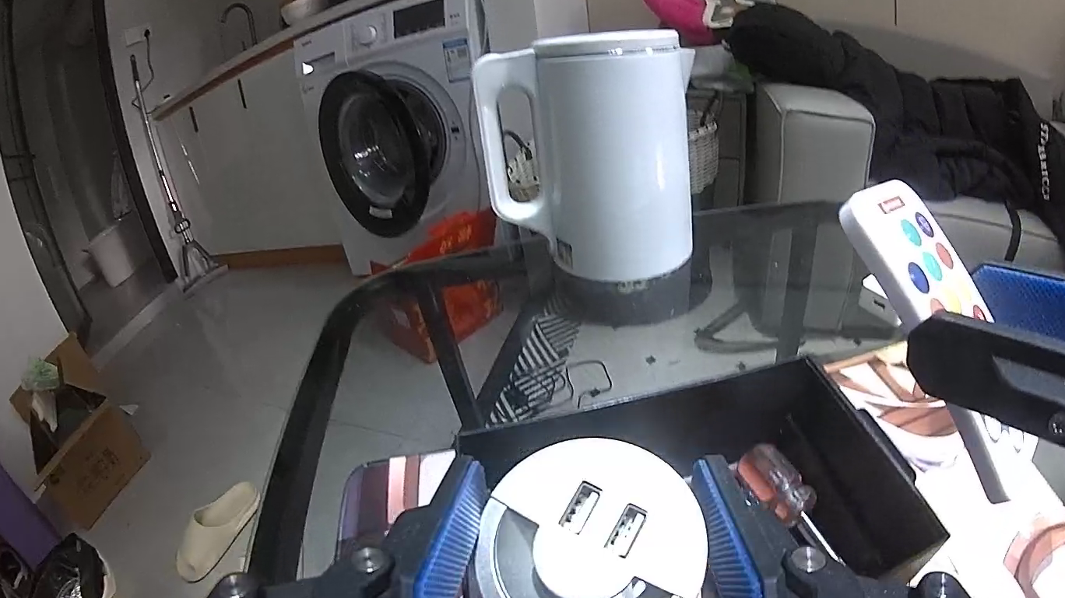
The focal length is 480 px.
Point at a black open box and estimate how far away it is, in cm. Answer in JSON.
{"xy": [863, 448], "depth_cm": 18.1}
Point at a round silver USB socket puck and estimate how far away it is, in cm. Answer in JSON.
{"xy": [592, 553], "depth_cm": 10.3}
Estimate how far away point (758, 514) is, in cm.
8.7
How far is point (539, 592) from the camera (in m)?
0.10
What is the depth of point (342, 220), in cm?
131.9
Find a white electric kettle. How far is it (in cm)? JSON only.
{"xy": [614, 168], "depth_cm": 38.5}
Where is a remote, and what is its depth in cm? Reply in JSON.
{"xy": [914, 261], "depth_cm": 9.2}
